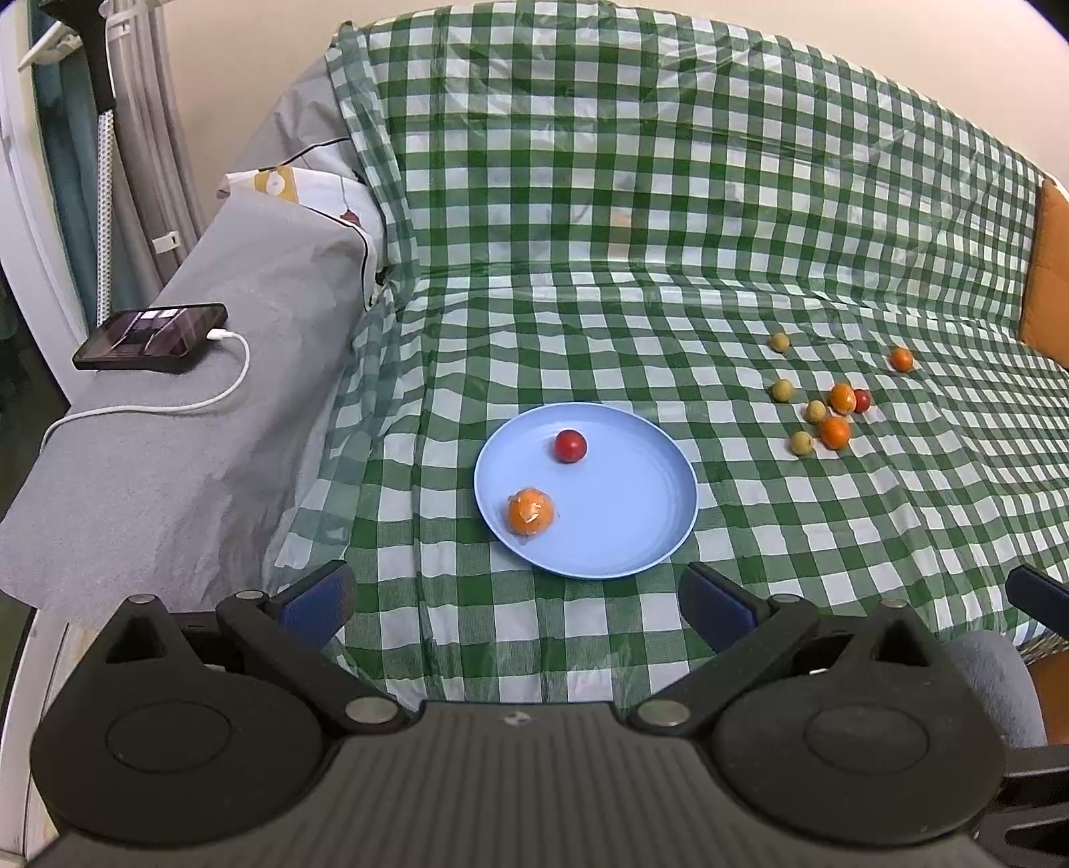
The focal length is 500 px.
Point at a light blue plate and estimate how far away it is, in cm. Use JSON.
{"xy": [635, 535], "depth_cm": 41.0}
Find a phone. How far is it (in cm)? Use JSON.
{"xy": [151, 336], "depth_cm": 31.9}
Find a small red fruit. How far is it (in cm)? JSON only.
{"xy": [570, 446], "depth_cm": 45.6}
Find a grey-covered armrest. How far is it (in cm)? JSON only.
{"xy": [204, 420], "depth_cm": 30.4}
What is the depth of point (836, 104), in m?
0.539
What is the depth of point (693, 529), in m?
0.415
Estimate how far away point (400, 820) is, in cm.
4.0
